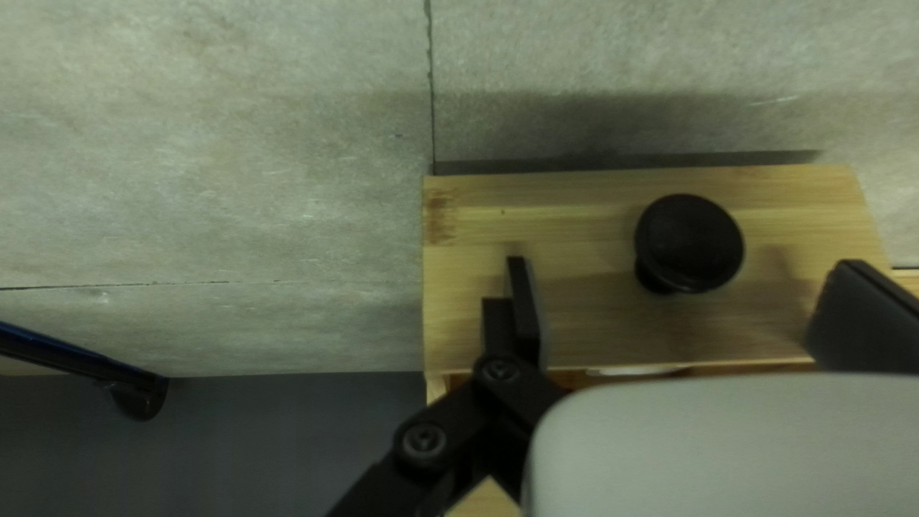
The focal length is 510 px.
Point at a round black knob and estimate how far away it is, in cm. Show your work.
Position in the image: (690, 243)
Edge pixels: (634, 244), (743, 242)
Apparent span = √((743 - 634)² + (244 - 242)²) = 109 px
True span ≈ 3.3 cm
Depth = focal length × true span / apparent span = 510 × 3.3 / 109 = 15.4 cm
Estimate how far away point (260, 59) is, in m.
0.142
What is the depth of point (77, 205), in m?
0.214
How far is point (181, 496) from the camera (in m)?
0.566
